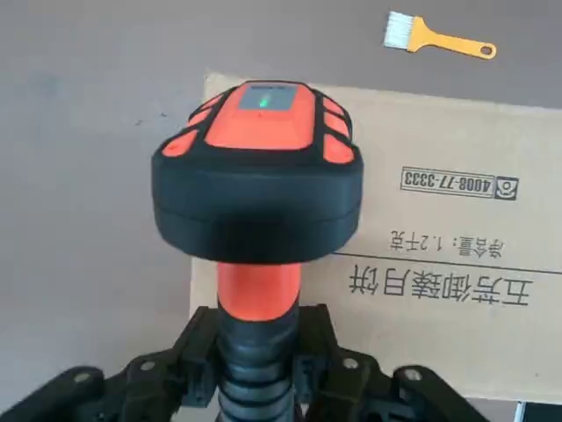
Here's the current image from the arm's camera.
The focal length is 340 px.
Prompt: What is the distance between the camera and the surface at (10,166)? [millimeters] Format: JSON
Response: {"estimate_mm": 436}

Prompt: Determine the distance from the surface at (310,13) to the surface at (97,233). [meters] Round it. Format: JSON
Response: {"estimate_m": 0.40}

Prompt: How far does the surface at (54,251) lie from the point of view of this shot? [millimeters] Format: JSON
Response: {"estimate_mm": 446}

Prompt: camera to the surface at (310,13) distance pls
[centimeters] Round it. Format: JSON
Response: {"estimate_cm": 43}

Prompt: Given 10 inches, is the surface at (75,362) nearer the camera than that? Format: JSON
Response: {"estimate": false}

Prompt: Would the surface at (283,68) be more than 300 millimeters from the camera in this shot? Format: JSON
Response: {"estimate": true}

